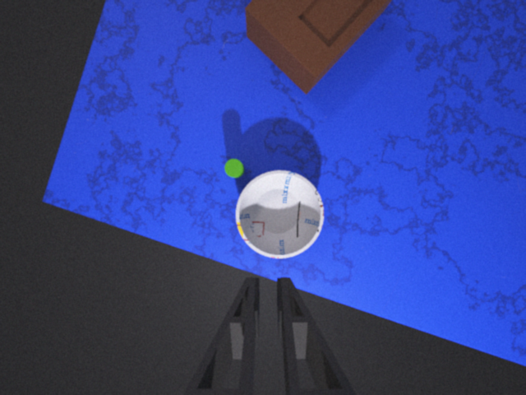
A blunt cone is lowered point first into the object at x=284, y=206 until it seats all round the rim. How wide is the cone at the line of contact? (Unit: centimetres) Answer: 9.6
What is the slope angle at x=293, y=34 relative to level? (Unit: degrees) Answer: 0
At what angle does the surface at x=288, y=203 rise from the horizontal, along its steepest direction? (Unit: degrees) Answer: 0
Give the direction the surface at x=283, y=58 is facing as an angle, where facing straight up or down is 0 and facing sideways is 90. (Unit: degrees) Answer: 90
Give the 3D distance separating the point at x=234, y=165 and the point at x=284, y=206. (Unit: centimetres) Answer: 8.9
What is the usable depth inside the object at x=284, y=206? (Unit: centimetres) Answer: 3.8
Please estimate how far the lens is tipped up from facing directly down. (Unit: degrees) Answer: 4
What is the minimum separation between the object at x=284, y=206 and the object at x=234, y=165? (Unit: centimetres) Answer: 1.4
